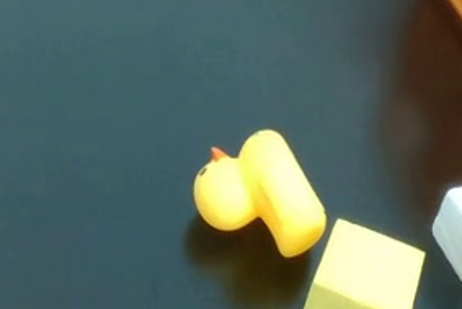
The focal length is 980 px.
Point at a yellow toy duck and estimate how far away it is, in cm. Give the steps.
Position in the image: (260, 183)
Edges: (231, 158), (287, 255)
Span in pixels = sqrt((287 - 231)^2 + (255 - 158)^2) = 112 px
True span: about 4.6 cm
Distance from the camera = focal length * true span / span in pixels = 980 * 4.6 / 112 = 40.2 cm
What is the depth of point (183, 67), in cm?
50.1
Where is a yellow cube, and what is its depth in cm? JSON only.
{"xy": [358, 308], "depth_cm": 35.4}
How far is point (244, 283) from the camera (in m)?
0.395
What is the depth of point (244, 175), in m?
0.401
